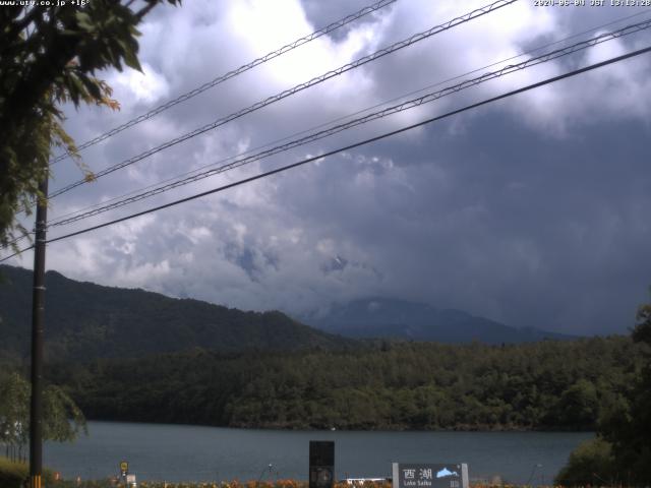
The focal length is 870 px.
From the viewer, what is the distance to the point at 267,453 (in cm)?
6166

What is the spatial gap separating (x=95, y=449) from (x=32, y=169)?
6296cm

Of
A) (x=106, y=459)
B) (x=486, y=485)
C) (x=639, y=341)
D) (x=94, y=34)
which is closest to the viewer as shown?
(x=94, y=34)

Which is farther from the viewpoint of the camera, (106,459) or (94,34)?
(106,459)

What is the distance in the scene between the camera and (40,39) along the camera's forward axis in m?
6.89

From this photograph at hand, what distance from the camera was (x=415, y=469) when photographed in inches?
522

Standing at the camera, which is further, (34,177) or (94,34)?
(34,177)

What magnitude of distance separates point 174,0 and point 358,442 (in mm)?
73438

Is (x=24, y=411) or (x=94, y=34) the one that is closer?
(x=94, y=34)

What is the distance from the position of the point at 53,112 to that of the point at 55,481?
9282mm

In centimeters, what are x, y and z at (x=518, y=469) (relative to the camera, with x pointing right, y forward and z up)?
(1089, 4897, -1272)

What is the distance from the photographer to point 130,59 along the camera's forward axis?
6379 mm

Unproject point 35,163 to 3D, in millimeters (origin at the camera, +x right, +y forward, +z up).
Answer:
(-2917, 8711, 812)

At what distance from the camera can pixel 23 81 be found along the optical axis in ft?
22.2

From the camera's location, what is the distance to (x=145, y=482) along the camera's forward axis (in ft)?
50.0

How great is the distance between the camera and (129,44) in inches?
248

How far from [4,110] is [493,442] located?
2962 inches

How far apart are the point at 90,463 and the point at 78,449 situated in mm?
16599

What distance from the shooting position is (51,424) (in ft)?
71.2

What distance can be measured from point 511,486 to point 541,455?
4887 centimetres

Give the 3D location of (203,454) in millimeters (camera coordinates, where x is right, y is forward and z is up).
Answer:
(-8385, 59812, -14559)

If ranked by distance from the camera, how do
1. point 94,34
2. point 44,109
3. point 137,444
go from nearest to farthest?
point 94,34, point 44,109, point 137,444

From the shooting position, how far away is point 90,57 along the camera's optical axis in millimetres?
6270
